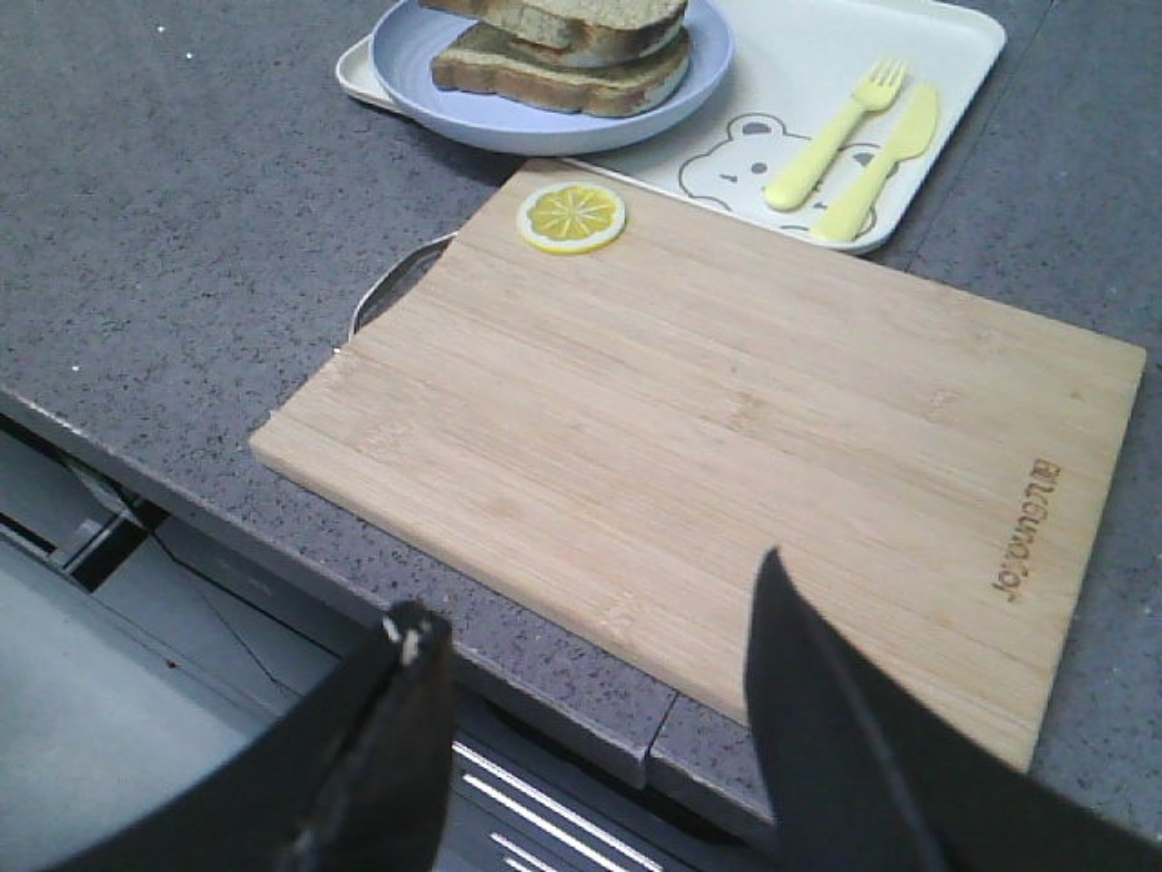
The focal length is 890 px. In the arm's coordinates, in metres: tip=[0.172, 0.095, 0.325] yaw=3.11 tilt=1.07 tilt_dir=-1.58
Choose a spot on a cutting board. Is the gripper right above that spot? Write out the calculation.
Cutting board: pixel (600, 427)
Going straight down, the gripper lands: below the picture
Error right in the picture ≈ -0.003 m
Error up in the picture ≈ 0.199 m
Picture right, in the arm's axes = (cos(yaw), sin(yaw)) = (cos(3.11), sin(3.11)) = (-1.000, 0.032)
Picture up, in the arm's axes = (-sin(yaw), cos(yaw)) = (-0.032, -1.000)
Move = error right × picture right + error up × picture up = -0.003 × (-1.000, 0.032) + 0.199 × (-0.032, -1.000) = (-0.003, -0.199) m
New position = tip + move = (0.172, 0.095) + (-0.003, -0.199) = (0.169, -0.104) m
Distance to move = √((-0.003)² + (-0.199)²) = 0.199 m
Lined up (within 0.02 m)? 0.199 ≥ 0.02, so no
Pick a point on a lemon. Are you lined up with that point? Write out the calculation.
Lemon: pixel (571, 217)
Going straight down, the gripper lands: below the picture
Error right in the picture ≈ -0.015 m
Error up in the picture ≈ 0.337 m
Picture right, in the arm's axes = (cos(yaw), sin(yaw)) = (cos(3.11), sin(3.11)) = (-1.000, 0.032)
Picture up, in the arm's axes = (-sin(yaw), cos(yaw)) = (-0.032, -1.000)
Move = error right × picture right + error up × picture up = -0.015 × (-1.000, 0.032) + 0.337 × (-0.032, -1.000) = (0.004, -0.337) m
New position = tip + move = (0.172, 0.095) + (0.004, -0.337) = (0.176, -0.242) m
Distance to move = √(0.004² + (-0.337)²) = 0.337 m
Lined up (within 0.02 m)? 0.337 ≥ 0.02, so no
